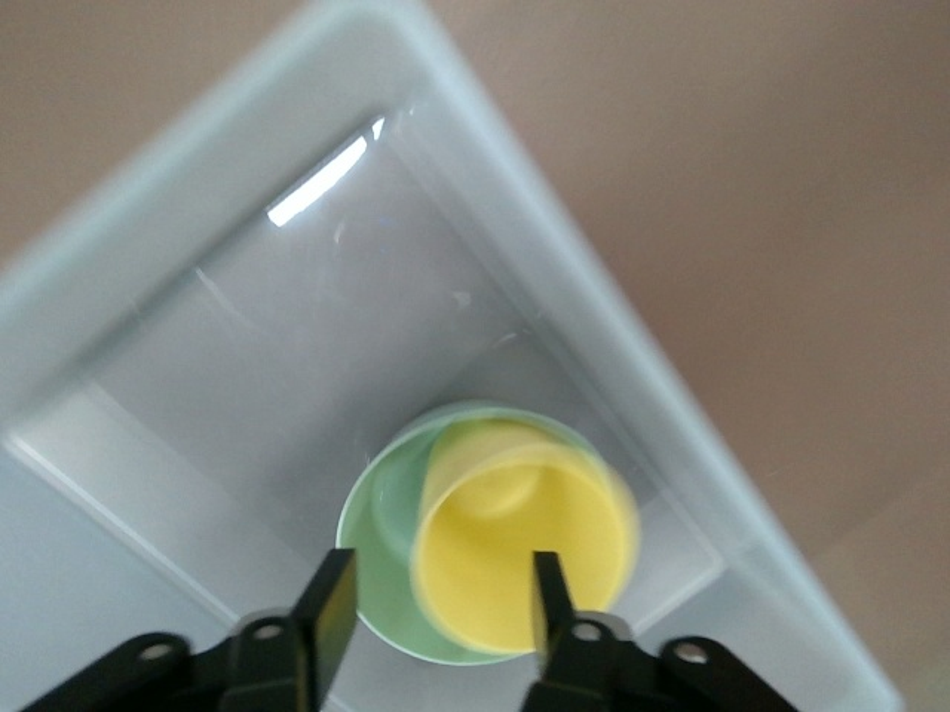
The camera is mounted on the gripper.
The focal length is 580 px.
left or right from the gripper to the bowl at (389,505) - Left.
left or right from the gripper to the cup at (520,552) - Right.
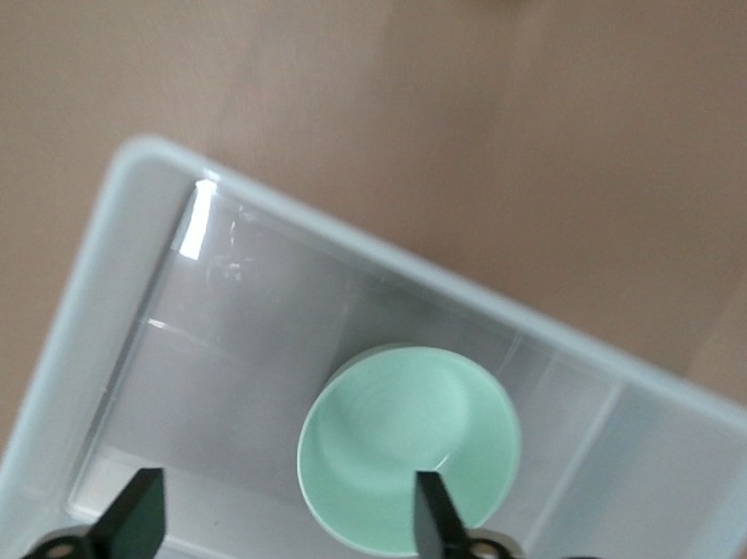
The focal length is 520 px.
left or right from the gripper to the bowl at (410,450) - Right.
